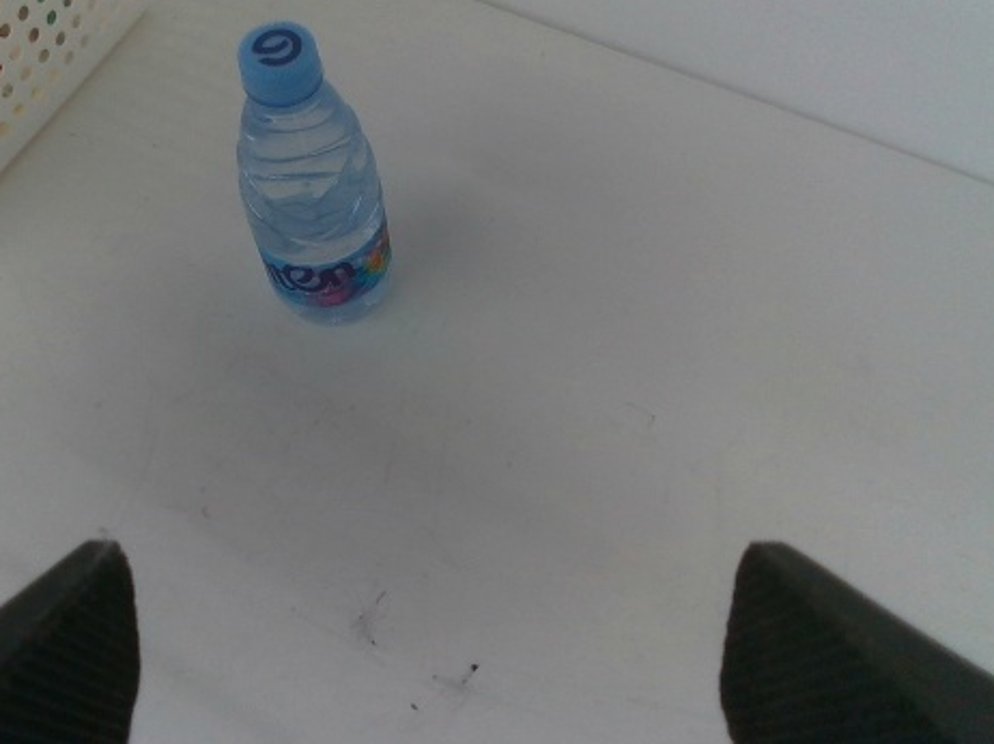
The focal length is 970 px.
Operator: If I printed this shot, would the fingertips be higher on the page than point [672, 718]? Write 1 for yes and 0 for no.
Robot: 1.
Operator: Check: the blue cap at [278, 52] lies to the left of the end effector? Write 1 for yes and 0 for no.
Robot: 1
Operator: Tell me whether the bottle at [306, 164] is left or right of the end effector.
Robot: Left, as far as I can tell.
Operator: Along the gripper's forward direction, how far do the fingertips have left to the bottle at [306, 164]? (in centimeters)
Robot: Around 32.0 centimeters to go.
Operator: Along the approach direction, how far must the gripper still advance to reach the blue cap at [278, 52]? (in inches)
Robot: Approximately 11.8 inches.
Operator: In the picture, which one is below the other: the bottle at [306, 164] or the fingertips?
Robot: In the picture, the fingertips are below the bottle at [306, 164].
